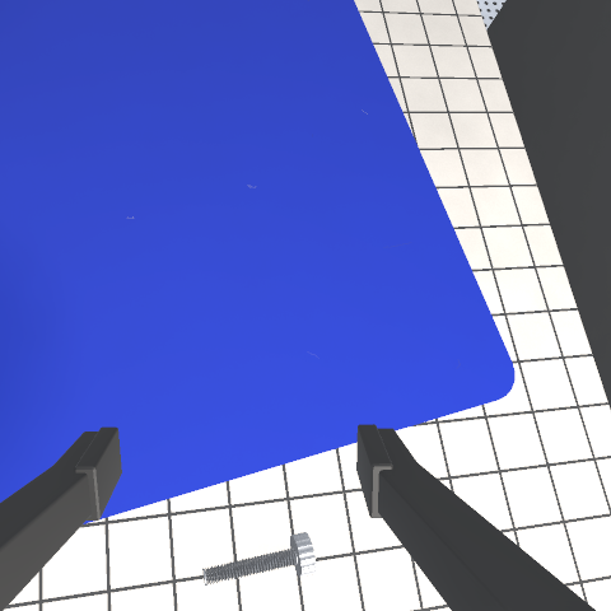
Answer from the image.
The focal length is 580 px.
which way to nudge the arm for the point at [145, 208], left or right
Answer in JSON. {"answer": "left"}
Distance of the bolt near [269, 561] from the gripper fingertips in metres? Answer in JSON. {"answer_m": 0.067}
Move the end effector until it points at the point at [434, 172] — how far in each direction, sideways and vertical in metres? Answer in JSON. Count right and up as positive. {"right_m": 0.091, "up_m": 0.074}
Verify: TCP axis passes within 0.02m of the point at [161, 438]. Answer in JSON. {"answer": false}
